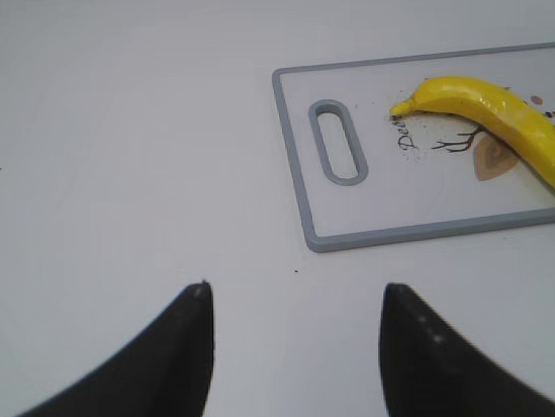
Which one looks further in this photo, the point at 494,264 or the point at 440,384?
the point at 494,264

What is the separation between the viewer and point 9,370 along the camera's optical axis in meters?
0.34

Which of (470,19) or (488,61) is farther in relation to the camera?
(470,19)

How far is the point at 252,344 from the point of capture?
0.35 meters

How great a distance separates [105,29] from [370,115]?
0.33 m

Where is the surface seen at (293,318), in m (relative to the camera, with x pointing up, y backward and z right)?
(-0.079, -0.361, 0.012)

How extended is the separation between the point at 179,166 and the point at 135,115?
0.08m

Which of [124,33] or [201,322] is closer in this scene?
[201,322]

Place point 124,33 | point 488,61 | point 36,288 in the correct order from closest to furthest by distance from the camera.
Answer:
point 36,288
point 488,61
point 124,33

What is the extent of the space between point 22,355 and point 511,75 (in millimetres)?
512

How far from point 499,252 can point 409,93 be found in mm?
190

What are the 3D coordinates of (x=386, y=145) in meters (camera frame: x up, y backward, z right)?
(0.059, -0.457, 0.101)

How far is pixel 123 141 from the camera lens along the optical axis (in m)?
0.47

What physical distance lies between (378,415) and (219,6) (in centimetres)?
49.8

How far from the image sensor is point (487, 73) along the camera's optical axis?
20.47 inches

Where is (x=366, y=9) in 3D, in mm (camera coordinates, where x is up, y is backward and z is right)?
(245, -605, 110)

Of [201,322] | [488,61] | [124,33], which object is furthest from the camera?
[124,33]

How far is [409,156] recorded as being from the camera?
1.472ft

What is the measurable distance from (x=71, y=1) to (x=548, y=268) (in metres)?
0.60

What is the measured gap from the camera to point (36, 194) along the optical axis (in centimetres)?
43.0

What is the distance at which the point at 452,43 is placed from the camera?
0.56m

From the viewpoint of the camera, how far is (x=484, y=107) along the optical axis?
1.474 ft

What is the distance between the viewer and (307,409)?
12.75 inches
